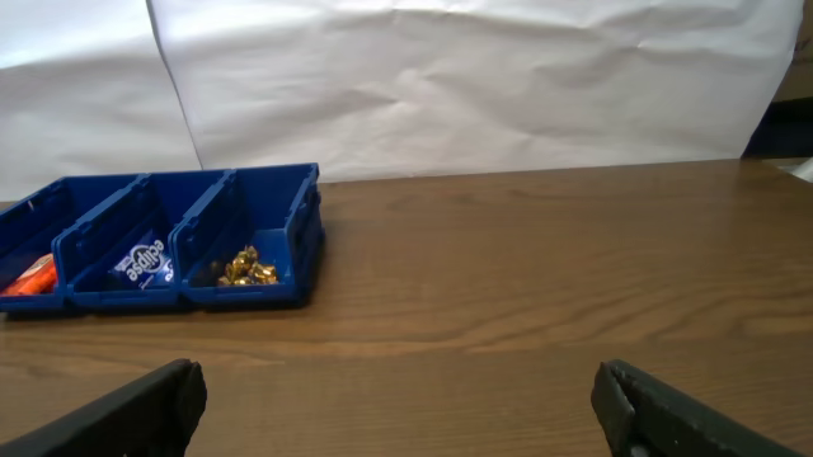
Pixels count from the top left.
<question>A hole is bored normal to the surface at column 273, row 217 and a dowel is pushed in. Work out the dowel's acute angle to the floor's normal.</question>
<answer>86 degrees</answer>
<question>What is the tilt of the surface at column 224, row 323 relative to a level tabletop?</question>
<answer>0 degrees</answer>
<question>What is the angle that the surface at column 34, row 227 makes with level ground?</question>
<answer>87 degrees</answer>
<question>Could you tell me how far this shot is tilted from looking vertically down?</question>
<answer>60 degrees</answer>
